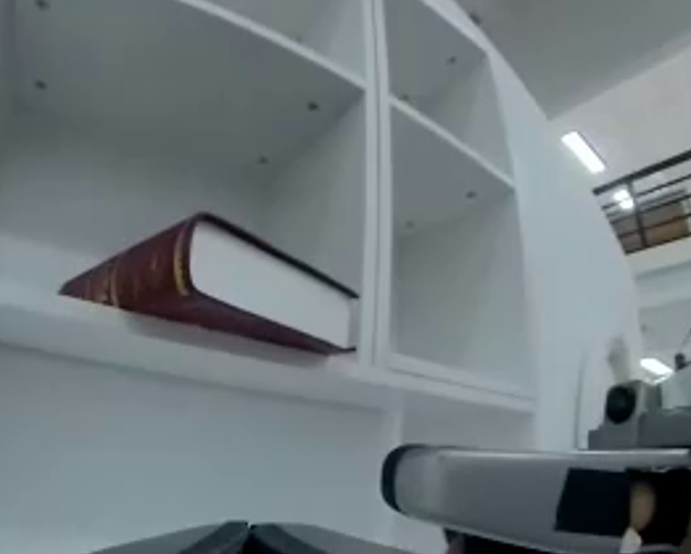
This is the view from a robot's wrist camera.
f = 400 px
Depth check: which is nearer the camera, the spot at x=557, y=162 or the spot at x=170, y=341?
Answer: The spot at x=170, y=341
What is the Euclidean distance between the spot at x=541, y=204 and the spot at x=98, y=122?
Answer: 122.2 centimeters
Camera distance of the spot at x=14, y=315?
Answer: 20.4 centimeters
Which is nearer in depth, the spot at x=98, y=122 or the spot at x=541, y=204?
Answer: The spot at x=98, y=122
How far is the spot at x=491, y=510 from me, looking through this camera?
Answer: 9.4 centimeters
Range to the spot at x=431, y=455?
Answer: 10.2 centimeters
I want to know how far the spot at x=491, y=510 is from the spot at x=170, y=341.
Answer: 21.2 centimeters
